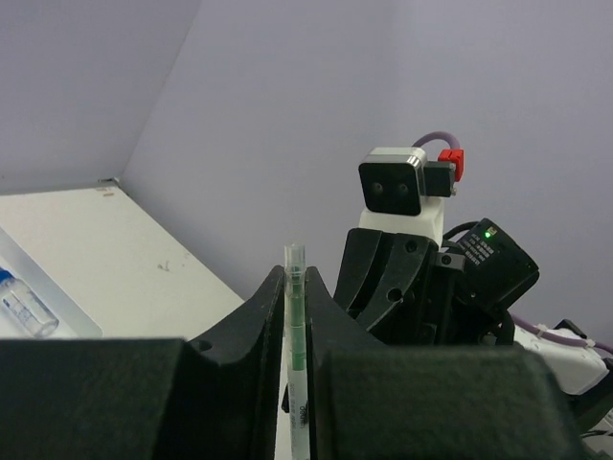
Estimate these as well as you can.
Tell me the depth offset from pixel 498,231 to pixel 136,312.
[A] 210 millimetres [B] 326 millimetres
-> B
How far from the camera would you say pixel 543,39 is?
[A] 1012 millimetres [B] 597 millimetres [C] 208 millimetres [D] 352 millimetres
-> B
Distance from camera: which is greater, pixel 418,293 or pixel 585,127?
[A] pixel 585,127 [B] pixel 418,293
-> A
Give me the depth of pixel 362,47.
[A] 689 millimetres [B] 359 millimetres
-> A
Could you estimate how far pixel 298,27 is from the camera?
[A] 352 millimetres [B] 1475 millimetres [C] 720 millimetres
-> C
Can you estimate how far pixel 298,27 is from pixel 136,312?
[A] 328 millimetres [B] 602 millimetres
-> B
